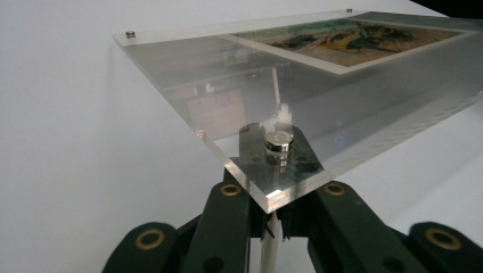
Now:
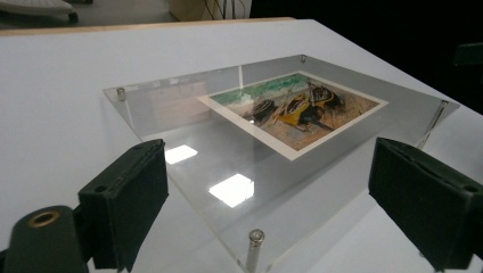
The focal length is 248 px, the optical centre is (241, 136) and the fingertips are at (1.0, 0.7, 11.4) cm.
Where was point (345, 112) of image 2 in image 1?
[414, 39]
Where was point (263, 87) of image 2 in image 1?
[299, 27]
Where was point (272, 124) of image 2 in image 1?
[311, 49]
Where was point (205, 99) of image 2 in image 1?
[226, 36]
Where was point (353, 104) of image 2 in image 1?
[424, 34]
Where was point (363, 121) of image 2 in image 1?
[443, 45]
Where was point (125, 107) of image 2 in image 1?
[136, 52]
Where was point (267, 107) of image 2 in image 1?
[303, 39]
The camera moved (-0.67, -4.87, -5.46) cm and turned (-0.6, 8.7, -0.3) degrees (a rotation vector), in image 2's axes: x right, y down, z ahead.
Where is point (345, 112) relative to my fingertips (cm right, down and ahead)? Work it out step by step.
In image 1: (414, 39)
Lens distortion: small
With the camera's turn undone = (414, 39) rotated by (0.6, -8.7, 0.3) degrees = (364, 45)
Shift in y = 45 − 112 = -67 px
Pixels from centre = 45 − 136 = -91 px
Depth = (focal length × move down − pixels from centre × move ahead) / shift = (248 × (-4.87) − (-91) × (-5.46)) / (-67) = (-1207.76 − 496.86) / (-67) = -1704.62 / (-67) = 25.4 cm
Right of the camera = (x − centre x) × depth / focal length = (345 − 241) × 25.4 / 248 = 10.7 cm
Down from the camera = (y − centre y) × depth / focal length = (112 − 136) × 25.4 / 248 = -2.5 cm
Offset = (right, down, depth) − fingertips = (10.7, -2.5, 25.4) − (1.0, 0.7, 11.4) = (9.7, -3.2, 14.0) cm
Would the fingertips close on that exact spot? no
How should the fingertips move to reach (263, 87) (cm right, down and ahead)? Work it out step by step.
In image 1: (299, 27)
Lens distortion: small
With the camera's turn undone = (299, 27) rotated by (0.6, -8.7, 0.3) degrees = (261, 27)
Shift in y = 27 − 87 = -60 px
Pixels from centre = 27 − 136 = -109 px
Depth = (focal length × move down − pixels from centre × move ahead) / shift = (248 × (-4.87) − (-109) × (-5.46)) / (-60) = (-1207.76 − 595.14) / (-60) = -1802.9 / (-60) = 30.0 cm
Right of the camera = (x − centre x) × depth / focal length = (263 − 241) × 30.0 / 248 = 2.7 cm
Down from the camera = (y − centre y) × depth / focal length = (87 − 136) × 30.0 / 248 = -5.9 cm
Offset = (right, down, depth) − fingertips = (2.7, -5.9, 30.0) − (1.0, 0.7, 11.4) = (1.7, -6.6, 18.6) cm
Would the fingertips close on that exact spot? no
